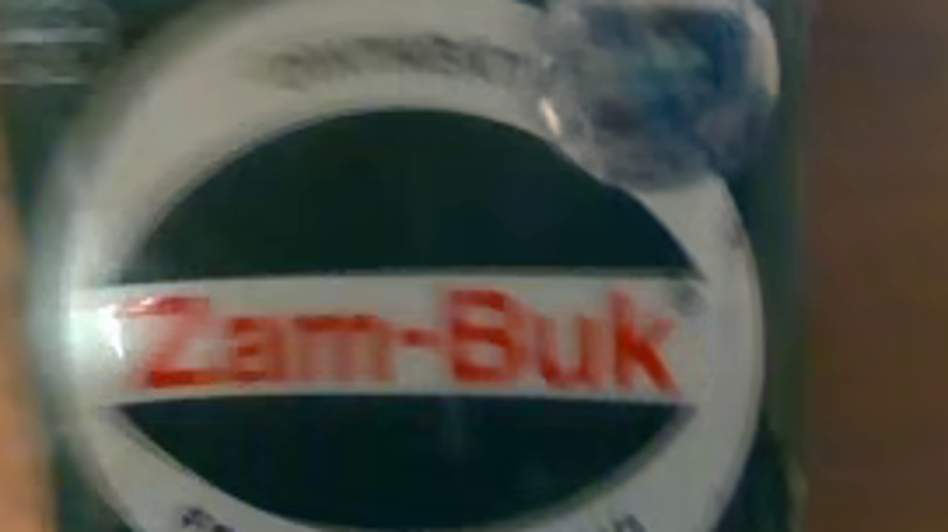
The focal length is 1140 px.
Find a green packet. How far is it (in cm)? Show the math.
Pixel: (404, 155)
Opposite edges: (31, 330), (797, 308)
Size in pixels = √((797 − 31)² + (330 − 308)²) = 766 px
Actual size ≈ 6.3 cm
Depth = focal length × actual size ÷ size in pixels = 1140 × 6.3 ÷ 766 = 9.4 cm
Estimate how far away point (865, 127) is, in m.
0.125
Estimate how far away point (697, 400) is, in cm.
8.9
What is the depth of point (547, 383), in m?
0.089
